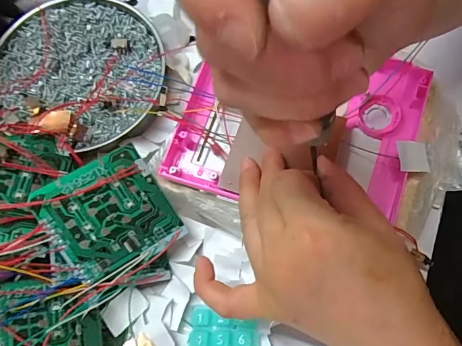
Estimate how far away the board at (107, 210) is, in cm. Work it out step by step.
Edge pixels: (54, 245), (160, 187)
Physical size ≈ 8.0 cm
Size in pixels = √((160 − 54)² + (245 − 187)²) = 121 px
Focal length ≈ 380 px
Depth = focal length × physical size ÷ size in pixels = 380 × 8.0 ÷ 121 = 25.1 cm
